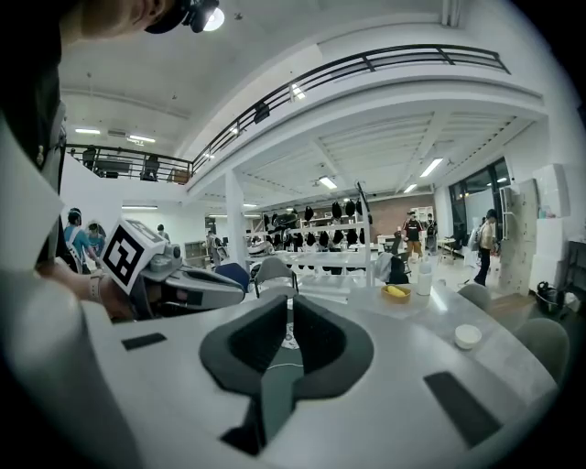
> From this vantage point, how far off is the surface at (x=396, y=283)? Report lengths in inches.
43.3
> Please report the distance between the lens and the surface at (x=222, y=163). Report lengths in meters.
2.430
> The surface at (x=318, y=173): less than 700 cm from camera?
yes
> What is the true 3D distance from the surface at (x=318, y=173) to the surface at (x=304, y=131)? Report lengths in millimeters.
2006
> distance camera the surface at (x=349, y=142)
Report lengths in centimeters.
217.3
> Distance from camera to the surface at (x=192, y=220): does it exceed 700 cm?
no
